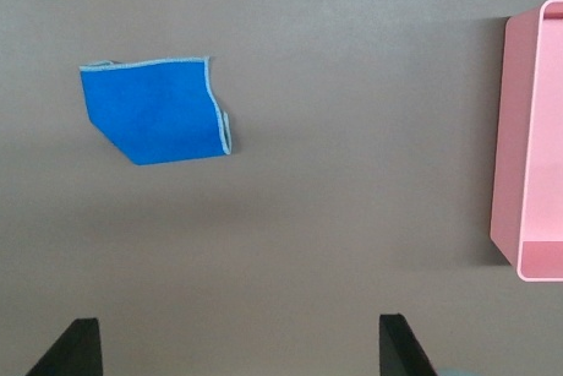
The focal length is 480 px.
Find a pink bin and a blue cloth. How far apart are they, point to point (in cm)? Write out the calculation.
Pink bin: pixel (507, 148), depth: about 58.5 cm
Blue cloth: pixel (154, 112), depth: about 61.7 cm
Difference in the image plane: about 44.7 cm
Depth difference = 61.7 - 58.5 = 3.2 cm
Straight-line distance = sqrt(difference in the image plane^2 + depth difference^2) = sqrt(44.7^2 + 3.2^2) = 44.8 cm
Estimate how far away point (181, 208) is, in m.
0.657
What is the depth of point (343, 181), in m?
0.641
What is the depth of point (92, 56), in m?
0.622
